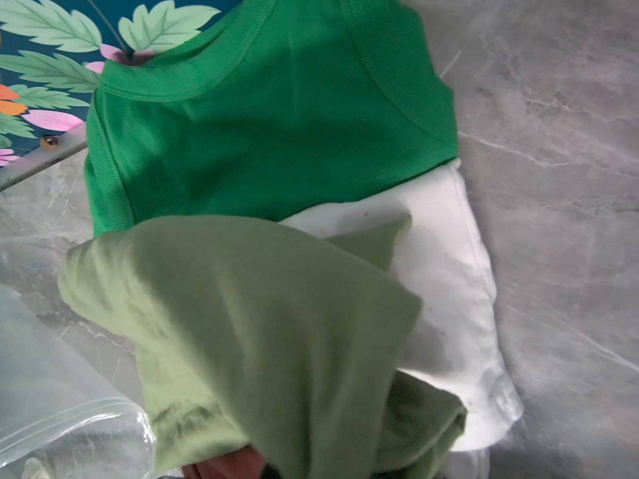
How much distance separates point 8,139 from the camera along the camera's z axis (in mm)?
268

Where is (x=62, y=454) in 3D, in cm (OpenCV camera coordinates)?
(-32.3, 25.1, 32.0)

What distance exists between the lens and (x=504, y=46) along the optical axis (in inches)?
6.61

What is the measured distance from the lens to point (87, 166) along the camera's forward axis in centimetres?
22.0

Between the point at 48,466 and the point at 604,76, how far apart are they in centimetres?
63.9

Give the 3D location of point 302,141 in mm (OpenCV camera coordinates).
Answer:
(-12, -64, 185)

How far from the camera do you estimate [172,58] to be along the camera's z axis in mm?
201

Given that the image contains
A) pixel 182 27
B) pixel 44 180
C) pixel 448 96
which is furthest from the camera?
pixel 44 180

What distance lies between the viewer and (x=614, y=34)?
155 mm

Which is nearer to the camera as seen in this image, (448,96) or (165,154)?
(448,96)

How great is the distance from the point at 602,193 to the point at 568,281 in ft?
0.17

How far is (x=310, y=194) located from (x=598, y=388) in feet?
0.68

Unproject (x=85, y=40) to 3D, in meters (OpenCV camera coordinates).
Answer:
(-0.172, -0.136, 0.183)

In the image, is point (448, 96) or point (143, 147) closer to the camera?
point (448, 96)

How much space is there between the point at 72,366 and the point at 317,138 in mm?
377

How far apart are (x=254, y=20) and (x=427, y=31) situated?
0.373ft

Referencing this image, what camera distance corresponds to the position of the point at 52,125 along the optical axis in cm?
26.3

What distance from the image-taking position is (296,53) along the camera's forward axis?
0.17 meters

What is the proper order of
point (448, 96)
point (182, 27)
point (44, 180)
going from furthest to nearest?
point (44, 180) > point (182, 27) > point (448, 96)

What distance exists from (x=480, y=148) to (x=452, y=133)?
2.7 cm

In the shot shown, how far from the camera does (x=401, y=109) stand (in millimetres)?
166

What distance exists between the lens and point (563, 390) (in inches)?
7.05
